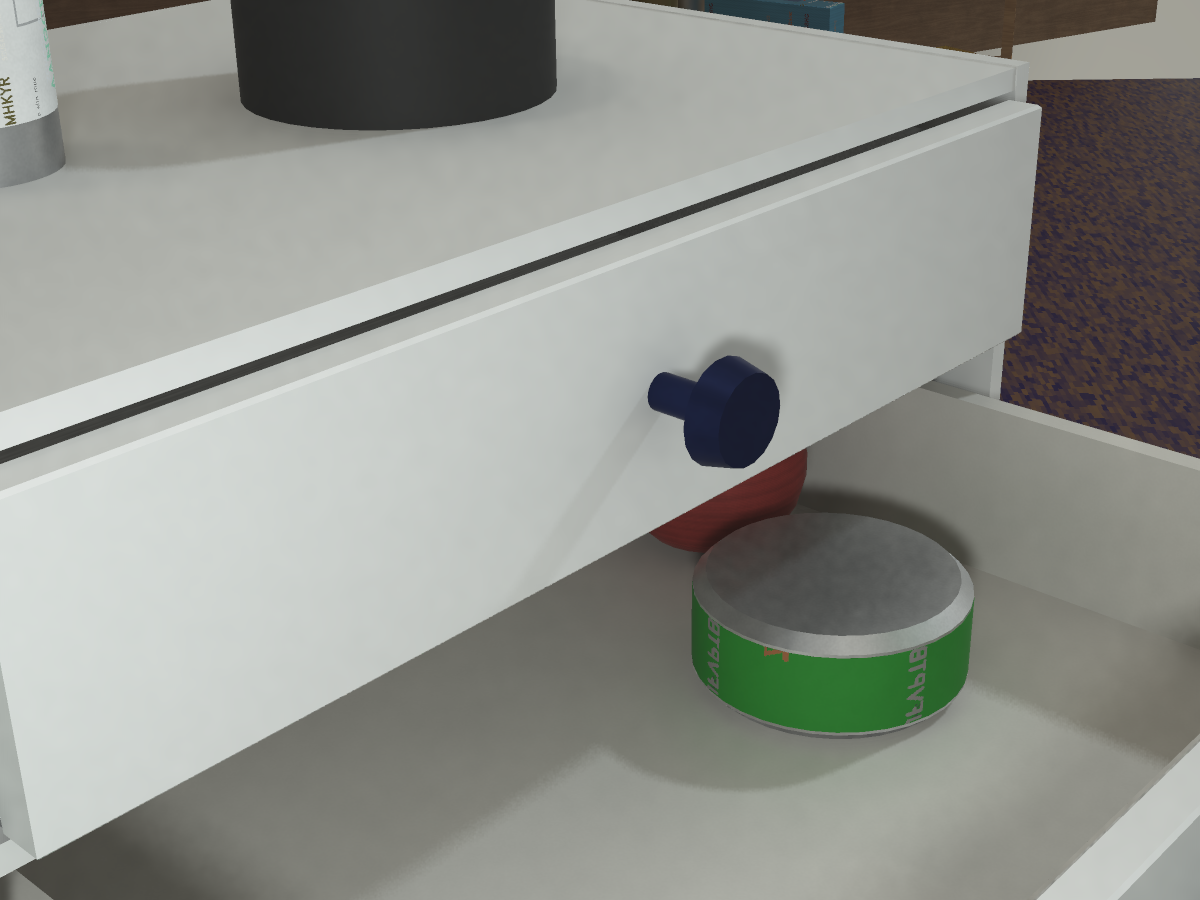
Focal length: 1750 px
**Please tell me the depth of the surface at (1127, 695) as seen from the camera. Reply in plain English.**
0.529m, roughly.

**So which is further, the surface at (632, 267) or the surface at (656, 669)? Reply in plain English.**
That's the surface at (656, 669).

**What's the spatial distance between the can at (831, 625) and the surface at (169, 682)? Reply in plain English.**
Close to 0.219m.

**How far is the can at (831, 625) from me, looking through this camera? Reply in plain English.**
Depth: 0.500m.

